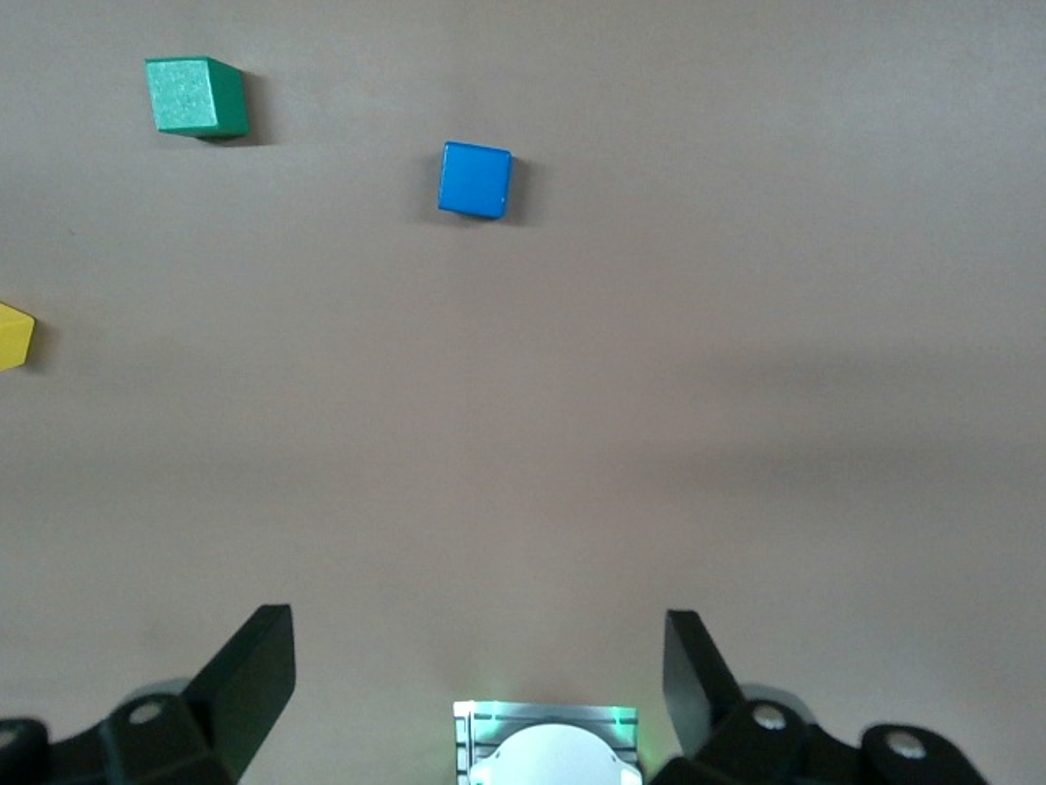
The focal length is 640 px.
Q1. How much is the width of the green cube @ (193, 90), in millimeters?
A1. 66 mm

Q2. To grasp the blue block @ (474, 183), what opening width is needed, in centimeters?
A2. 5.1 cm

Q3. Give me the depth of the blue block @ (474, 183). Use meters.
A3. 0.481 m

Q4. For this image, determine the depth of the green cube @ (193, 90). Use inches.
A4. 18.3 in

